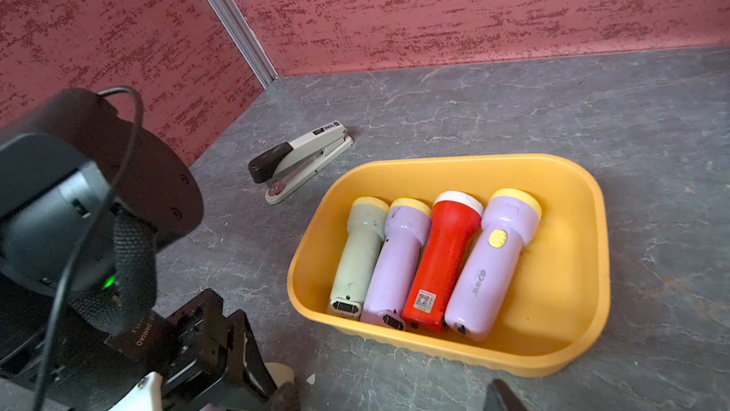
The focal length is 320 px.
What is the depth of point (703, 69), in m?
0.345
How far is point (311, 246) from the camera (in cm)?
31.2
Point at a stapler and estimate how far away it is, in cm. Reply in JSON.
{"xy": [292, 162], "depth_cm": 46.2}
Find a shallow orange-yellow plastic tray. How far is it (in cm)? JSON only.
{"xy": [551, 319], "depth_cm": 25.2}
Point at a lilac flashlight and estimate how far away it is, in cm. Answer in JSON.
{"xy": [407, 225], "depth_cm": 30.4}
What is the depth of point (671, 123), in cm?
32.1
